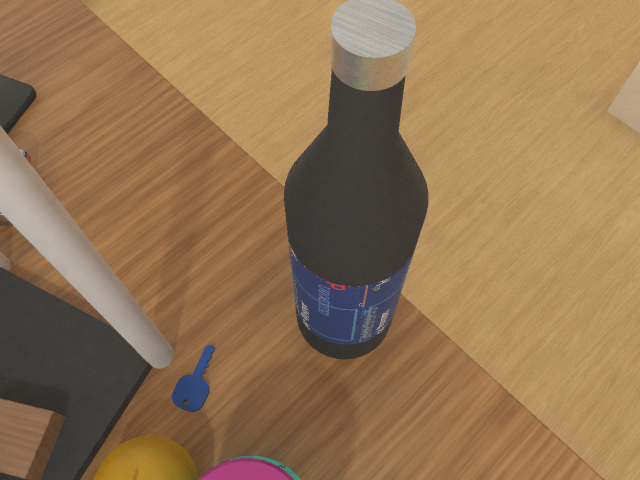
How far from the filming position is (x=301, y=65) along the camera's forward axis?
161.0 centimetres

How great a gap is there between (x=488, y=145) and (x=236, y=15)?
0.790 metres

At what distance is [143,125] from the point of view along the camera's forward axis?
564mm

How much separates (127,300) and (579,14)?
171.8 cm

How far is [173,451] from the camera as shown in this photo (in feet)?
1.276

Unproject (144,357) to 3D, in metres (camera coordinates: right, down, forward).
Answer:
(-0.127, 0.085, 0.436)

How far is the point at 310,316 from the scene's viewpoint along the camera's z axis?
1.327 ft

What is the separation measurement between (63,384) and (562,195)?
1.266 metres

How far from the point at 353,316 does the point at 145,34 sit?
1511 mm

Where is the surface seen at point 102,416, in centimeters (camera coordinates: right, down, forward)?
(-15.7, 12.7, 43.4)

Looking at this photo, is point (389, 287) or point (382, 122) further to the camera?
point (389, 287)

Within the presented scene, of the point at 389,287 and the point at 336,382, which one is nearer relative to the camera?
the point at 389,287

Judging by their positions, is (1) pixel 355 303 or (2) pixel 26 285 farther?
(2) pixel 26 285

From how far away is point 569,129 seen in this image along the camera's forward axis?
1515 millimetres

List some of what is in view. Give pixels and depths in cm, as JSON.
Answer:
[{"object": "bottle", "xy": [357, 188], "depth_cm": 27.1}]

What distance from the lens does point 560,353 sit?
4.128 ft

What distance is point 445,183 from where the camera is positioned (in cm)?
144.4

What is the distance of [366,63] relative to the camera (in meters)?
0.208
